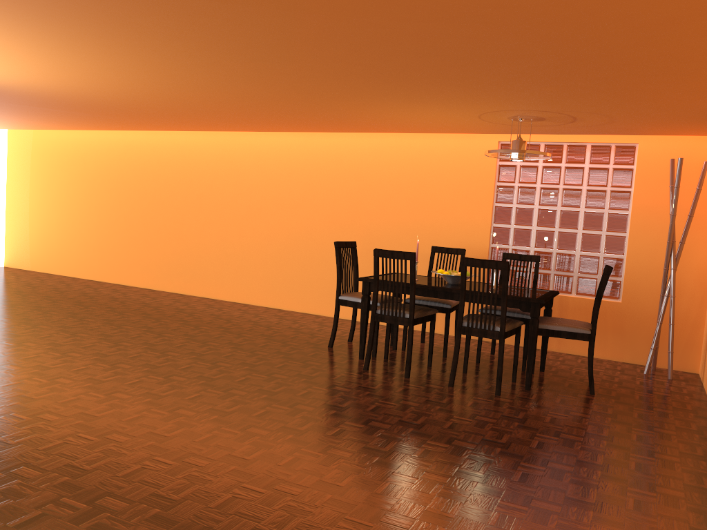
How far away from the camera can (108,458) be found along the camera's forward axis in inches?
93.1

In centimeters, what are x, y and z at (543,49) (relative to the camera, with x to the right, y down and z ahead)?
(76, -86, 244)

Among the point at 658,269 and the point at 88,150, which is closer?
the point at 658,269

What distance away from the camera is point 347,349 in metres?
4.58

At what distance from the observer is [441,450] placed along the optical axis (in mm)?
2692

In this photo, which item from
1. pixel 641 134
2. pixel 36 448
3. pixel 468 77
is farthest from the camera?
pixel 641 134

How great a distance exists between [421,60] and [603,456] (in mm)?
1963

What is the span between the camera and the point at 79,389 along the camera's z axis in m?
3.18

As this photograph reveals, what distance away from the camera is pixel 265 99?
13.1 feet

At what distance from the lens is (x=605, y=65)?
8.57 ft

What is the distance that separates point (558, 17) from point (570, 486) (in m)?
1.75

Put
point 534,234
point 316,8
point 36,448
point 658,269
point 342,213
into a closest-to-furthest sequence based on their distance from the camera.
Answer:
point 316,8 < point 36,448 < point 658,269 < point 534,234 < point 342,213

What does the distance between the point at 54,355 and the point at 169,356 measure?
0.68m

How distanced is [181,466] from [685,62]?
2.56 metres

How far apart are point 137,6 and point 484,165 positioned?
11.7 ft

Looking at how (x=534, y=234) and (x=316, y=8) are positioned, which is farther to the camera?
(x=534, y=234)

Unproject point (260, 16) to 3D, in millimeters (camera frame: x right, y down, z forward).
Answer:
(-345, -926, 2277)

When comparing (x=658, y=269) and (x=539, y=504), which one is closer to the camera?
(x=539, y=504)

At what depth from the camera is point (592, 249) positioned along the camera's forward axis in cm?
493

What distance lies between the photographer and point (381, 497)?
7.21ft

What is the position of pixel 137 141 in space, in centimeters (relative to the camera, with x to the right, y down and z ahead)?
(-244, -140, 693)

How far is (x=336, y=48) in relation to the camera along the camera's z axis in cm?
265

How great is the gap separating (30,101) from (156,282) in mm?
2569
